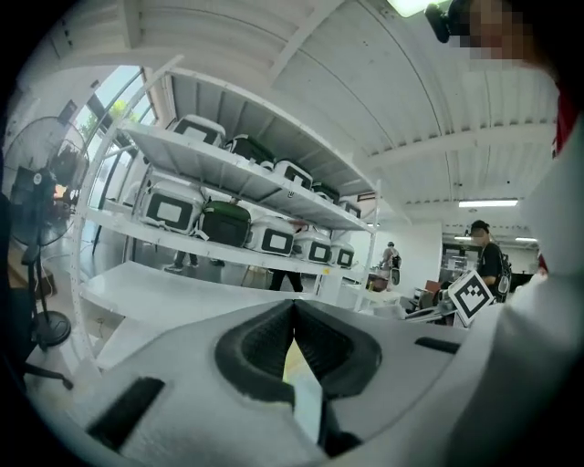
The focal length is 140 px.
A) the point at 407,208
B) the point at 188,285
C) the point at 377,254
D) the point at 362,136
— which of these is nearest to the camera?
the point at 188,285

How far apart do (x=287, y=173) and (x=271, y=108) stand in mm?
425

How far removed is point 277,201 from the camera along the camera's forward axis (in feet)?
3.613

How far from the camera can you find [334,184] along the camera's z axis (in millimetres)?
1415

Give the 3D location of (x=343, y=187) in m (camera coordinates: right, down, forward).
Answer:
(0.569, -0.482, 1.408)

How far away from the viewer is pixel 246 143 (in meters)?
0.681

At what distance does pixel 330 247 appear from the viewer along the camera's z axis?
1.189m

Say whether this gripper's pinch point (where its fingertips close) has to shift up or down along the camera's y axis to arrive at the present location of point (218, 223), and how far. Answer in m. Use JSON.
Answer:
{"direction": "up", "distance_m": 0.096}

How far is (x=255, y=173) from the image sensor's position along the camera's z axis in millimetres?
627

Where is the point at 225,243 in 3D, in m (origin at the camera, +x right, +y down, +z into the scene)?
(-0.383, 0.073, 0.756)

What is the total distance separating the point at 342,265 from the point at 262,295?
2.548 ft

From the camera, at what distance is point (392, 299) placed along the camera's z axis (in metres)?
1.434

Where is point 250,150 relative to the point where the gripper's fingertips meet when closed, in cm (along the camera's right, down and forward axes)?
(-24.0, -51.2, 58.9)

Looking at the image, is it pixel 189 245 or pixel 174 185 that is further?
pixel 174 185

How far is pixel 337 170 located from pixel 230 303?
53.53 inches

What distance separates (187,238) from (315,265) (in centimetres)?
70.7

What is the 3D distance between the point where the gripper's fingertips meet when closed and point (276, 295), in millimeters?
1277

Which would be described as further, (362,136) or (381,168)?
(381,168)

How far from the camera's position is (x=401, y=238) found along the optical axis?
3.925m

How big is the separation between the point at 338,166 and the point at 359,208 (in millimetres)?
496

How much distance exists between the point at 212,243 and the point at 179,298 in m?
0.436

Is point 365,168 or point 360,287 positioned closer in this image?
point 360,287

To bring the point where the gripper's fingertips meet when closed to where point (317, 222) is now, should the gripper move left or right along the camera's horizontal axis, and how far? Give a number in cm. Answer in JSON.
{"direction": "right", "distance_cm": 28.2}

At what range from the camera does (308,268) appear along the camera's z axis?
810 millimetres

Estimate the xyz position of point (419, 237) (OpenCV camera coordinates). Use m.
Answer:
(4.071, 0.196, 3.442)

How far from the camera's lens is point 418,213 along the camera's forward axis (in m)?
2.965

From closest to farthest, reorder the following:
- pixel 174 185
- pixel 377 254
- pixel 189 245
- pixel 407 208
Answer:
pixel 189 245, pixel 174 185, pixel 407 208, pixel 377 254
